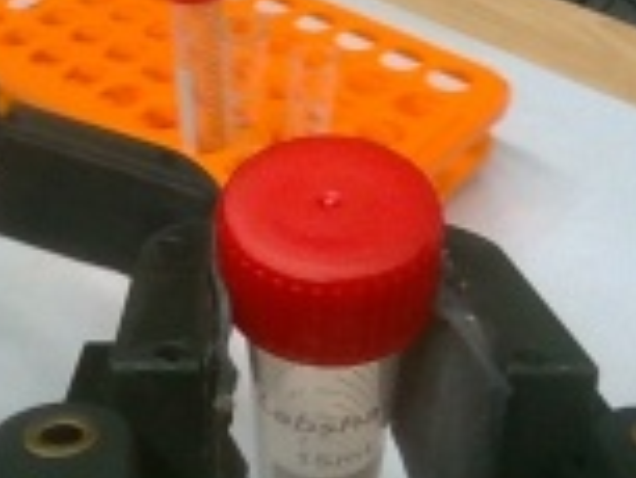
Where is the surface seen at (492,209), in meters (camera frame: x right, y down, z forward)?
(0.069, -0.012, 0.373)

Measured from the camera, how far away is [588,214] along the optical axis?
14.60 inches

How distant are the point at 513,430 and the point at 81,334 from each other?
264 millimetres

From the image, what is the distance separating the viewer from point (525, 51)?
0.494 m

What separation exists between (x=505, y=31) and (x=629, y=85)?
0.074 meters

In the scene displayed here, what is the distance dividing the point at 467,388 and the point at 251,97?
0.784 ft

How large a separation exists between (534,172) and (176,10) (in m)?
0.179

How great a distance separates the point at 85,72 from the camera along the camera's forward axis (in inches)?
14.11

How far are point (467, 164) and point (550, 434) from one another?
0.966 ft

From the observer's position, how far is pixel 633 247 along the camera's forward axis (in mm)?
358

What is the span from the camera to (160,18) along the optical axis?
38.6 centimetres

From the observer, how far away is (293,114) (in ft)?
0.934

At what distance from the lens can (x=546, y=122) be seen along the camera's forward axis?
414 mm

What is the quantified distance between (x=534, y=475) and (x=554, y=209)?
0.308m

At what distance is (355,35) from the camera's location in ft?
1.256

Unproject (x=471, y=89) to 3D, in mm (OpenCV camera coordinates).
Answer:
(57, -56, 349)

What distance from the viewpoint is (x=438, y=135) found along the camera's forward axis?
332 millimetres

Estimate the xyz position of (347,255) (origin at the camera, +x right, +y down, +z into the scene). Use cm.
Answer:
(0.2, 0.1, 7.0)
